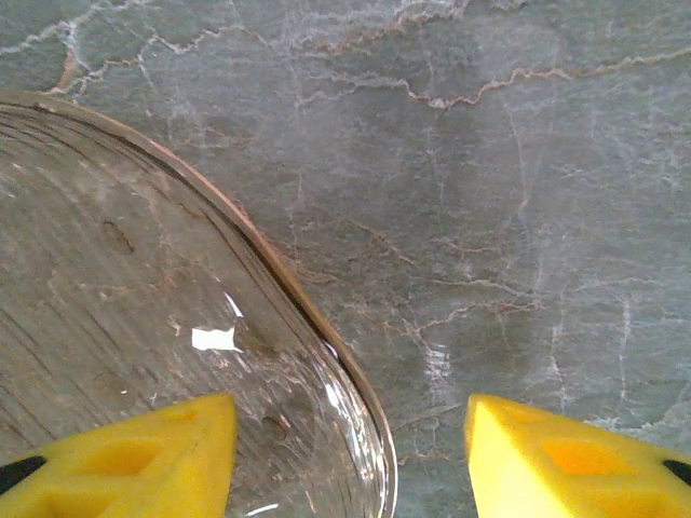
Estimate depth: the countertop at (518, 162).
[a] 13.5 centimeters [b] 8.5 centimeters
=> b
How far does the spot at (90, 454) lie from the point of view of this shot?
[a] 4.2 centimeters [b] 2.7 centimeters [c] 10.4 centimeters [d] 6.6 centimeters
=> d
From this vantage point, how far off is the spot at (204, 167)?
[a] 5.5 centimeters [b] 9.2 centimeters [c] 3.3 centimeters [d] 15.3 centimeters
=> b
